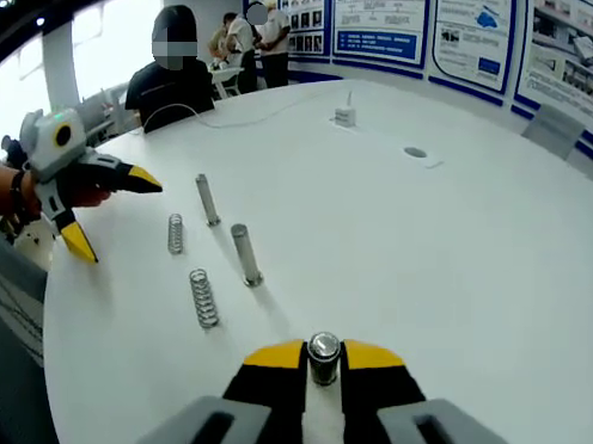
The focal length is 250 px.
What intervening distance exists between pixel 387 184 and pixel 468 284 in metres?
0.172

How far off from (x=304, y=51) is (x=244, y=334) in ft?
11.902

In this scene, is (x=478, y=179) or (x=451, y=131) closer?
(x=478, y=179)

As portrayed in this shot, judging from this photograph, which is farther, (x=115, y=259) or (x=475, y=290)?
(x=115, y=259)

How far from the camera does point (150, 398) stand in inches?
4.89

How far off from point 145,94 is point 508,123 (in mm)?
2188

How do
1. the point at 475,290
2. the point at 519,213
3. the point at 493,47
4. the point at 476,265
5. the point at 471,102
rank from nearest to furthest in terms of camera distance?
the point at 475,290 < the point at 476,265 < the point at 519,213 < the point at 493,47 < the point at 471,102

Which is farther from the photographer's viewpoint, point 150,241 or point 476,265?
point 150,241

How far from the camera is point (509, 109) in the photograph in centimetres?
123.5

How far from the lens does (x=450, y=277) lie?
192 mm

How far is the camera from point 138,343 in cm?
15.8

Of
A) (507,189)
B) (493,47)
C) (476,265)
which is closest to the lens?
(476,265)

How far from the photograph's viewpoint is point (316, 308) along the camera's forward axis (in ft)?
0.603

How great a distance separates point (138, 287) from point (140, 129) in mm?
669

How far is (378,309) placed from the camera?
17.8cm

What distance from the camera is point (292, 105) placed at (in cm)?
64.4

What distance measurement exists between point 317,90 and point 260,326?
860mm

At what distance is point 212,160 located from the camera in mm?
396

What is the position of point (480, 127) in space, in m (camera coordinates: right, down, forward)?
(0.535, -0.288, 0.563)

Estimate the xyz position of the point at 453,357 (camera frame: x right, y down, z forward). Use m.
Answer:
(0.110, 0.099, 0.136)

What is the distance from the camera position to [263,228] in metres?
0.258

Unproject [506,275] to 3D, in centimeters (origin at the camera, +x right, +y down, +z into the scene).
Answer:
(20.7, 5.4, 18.3)

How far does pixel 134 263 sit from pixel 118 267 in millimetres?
22
